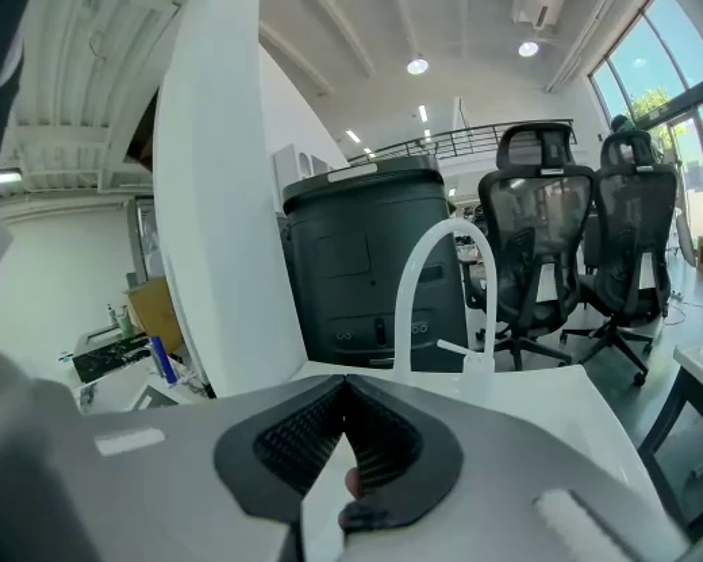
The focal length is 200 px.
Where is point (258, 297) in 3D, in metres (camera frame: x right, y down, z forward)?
(-0.230, 0.043, 0.478)

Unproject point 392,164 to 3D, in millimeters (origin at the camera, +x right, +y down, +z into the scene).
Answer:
(105, -292, 463)

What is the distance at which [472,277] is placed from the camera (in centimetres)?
108.1

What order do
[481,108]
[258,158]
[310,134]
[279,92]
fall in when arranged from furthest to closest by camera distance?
[481,108] > [310,134] > [279,92] > [258,158]

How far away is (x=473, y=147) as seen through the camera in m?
4.153

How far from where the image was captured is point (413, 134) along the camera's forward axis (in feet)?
16.292

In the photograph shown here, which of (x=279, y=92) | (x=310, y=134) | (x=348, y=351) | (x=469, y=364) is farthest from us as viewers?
(x=310, y=134)

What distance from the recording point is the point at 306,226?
1.978ft

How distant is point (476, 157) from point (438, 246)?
5.380m

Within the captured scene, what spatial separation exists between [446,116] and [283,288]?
646.8 centimetres

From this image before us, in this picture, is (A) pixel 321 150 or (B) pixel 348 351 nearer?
(B) pixel 348 351

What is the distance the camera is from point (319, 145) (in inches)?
96.57

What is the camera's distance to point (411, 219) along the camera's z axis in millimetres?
544

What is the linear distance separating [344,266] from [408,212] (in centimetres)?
24.1

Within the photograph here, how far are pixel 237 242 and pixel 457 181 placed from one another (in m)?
6.047

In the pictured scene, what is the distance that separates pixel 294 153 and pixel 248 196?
159.9 cm

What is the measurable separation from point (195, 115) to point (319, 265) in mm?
514

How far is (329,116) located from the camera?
500.5 cm

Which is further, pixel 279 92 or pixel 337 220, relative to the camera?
pixel 279 92

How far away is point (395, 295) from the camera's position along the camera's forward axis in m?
0.581

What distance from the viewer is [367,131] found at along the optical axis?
5.191 m

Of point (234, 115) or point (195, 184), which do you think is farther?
point (234, 115)

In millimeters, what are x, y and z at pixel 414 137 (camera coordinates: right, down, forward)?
(1848, -4166, 5032)
